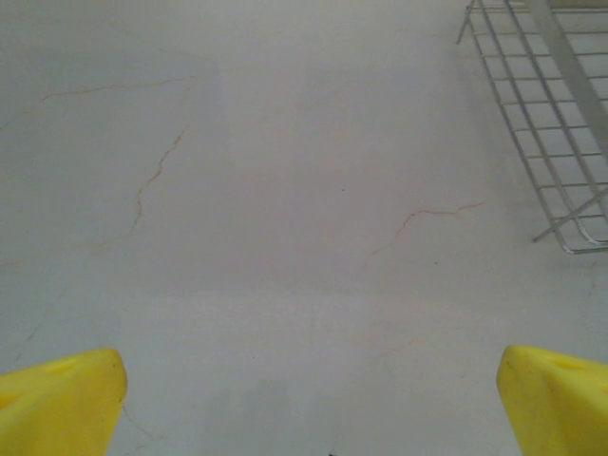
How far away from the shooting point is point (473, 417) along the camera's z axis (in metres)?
0.252

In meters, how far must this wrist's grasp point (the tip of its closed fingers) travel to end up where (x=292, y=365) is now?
0.172

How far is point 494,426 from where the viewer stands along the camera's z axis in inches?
9.86

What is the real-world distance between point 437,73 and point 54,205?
37.2 cm

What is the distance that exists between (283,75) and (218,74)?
0.062 meters

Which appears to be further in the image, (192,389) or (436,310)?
(436,310)

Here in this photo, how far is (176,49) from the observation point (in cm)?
36.2

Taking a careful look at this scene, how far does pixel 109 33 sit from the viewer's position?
1.190ft

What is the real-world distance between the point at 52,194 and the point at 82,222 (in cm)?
3.6

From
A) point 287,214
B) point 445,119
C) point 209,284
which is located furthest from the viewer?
point 445,119

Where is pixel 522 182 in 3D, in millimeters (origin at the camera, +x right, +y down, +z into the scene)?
(198, -40, 335)

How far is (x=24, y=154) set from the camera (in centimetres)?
30.0

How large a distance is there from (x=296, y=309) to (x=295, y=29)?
29.2 cm

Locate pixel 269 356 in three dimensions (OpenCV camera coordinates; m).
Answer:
(-0.024, 0.088, 0.255)

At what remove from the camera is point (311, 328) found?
26.6cm

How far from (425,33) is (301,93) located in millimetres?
168

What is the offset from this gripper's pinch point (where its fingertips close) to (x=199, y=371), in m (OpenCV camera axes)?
(-0.071, 0.061, 0.154)

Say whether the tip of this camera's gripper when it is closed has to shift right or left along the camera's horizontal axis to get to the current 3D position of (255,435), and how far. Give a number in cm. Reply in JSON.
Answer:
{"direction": "left", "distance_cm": 3.3}

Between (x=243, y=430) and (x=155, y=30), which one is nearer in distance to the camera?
(x=243, y=430)

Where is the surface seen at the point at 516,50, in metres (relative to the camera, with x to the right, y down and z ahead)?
(0.235, -0.196, 0.410)

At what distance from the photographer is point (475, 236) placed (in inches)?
12.15

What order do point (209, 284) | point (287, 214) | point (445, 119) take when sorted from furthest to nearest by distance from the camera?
point (445, 119)
point (287, 214)
point (209, 284)

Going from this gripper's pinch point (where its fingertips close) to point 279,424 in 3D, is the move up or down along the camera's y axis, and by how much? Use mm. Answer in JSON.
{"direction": "down", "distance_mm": 92}

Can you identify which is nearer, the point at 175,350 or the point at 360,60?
the point at 175,350

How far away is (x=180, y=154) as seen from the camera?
314mm

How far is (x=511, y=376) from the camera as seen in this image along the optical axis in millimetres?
89

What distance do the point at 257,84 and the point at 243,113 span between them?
38 millimetres
